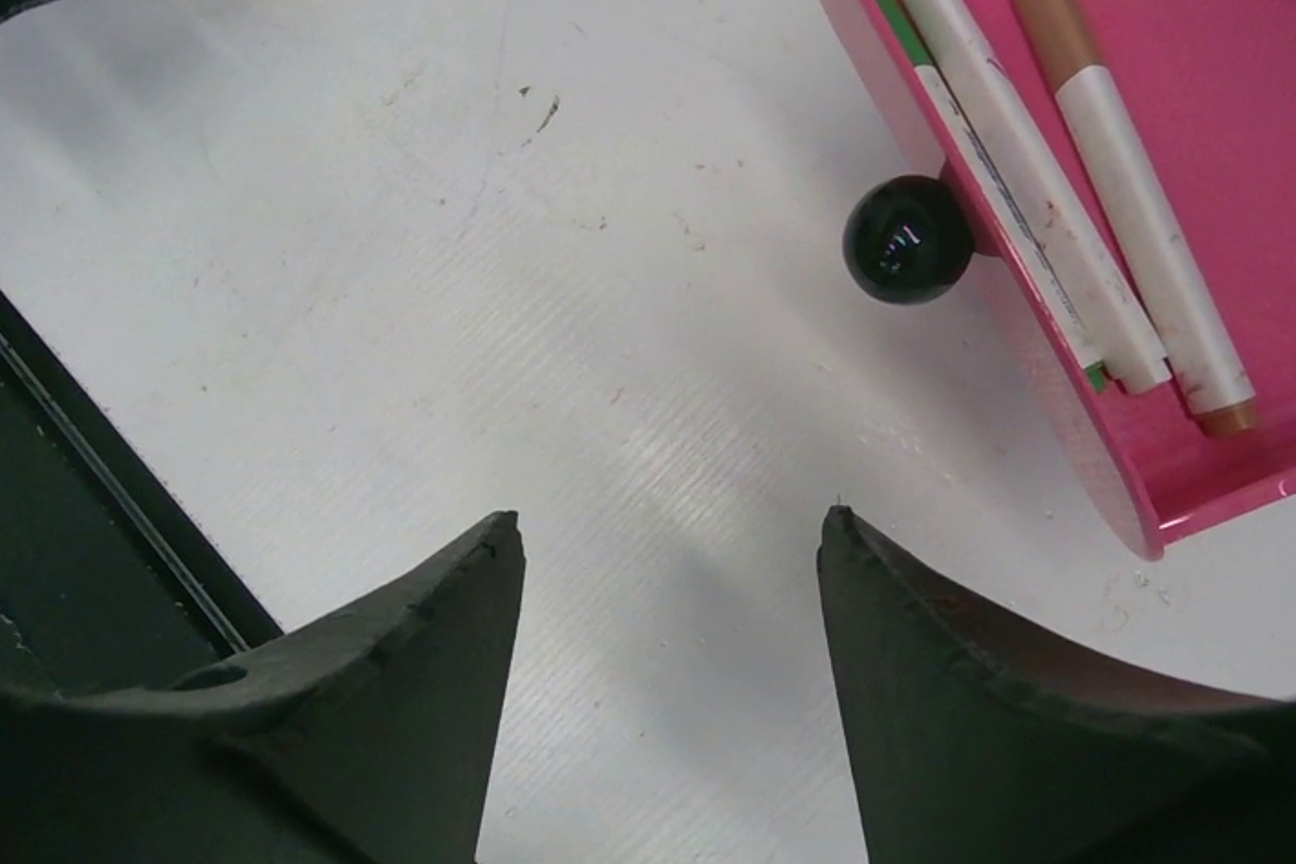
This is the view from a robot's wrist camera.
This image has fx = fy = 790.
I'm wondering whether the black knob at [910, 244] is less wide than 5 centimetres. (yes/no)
yes

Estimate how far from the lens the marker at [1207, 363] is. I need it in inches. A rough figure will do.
Roughly 7 inches from the viewpoint.

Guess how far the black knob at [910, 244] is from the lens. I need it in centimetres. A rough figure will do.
Maybe 18 centimetres.

